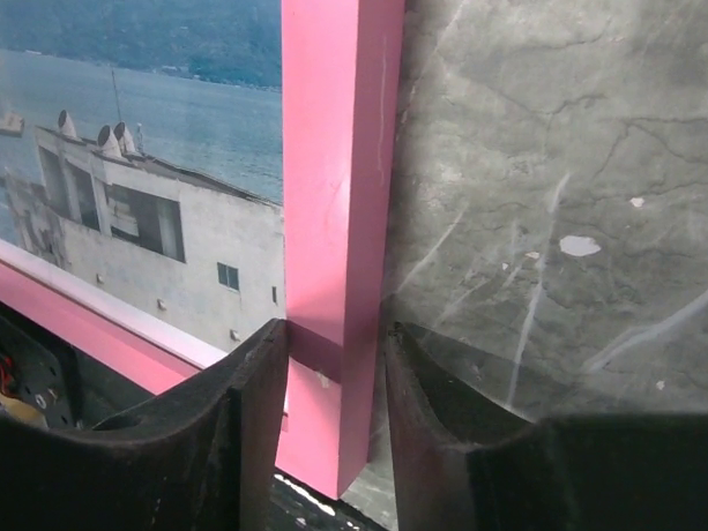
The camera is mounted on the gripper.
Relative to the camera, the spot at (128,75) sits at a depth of 15.9 cm.
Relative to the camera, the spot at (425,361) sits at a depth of 10.6 cm.
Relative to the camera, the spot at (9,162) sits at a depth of 22.4 cm.
